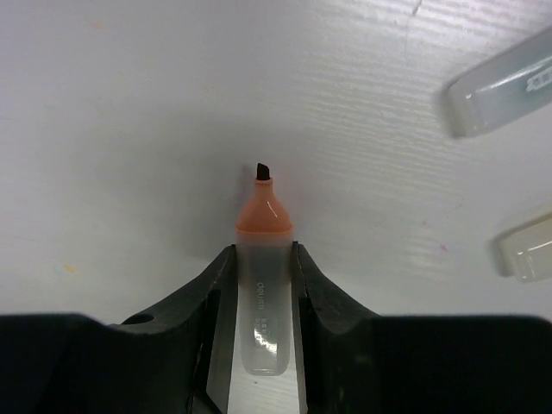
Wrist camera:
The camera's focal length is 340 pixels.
1. distance from camera to the spot at pixel <156, 182>? (Unit: centimetres)
15.4
2. distance from camera to the spot at pixel <452, 166>? (Unit: centimetres)
14.2
3. distance from camera to the spot at pixel <109, 192>? (Unit: centimetres)
15.8
4. distance from camera to the spot at pixel <201, 245>? (Unit: centimetres)
16.3
5. distance from camera to the spot at pixel <367, 210>? (Unit: centimetres)
15.1
